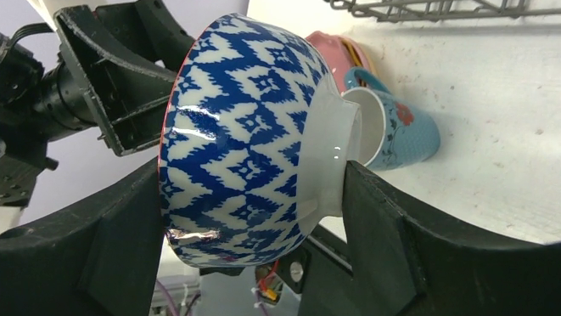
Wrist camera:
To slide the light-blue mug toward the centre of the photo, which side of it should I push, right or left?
right

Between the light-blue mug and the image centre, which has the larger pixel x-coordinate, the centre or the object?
the object

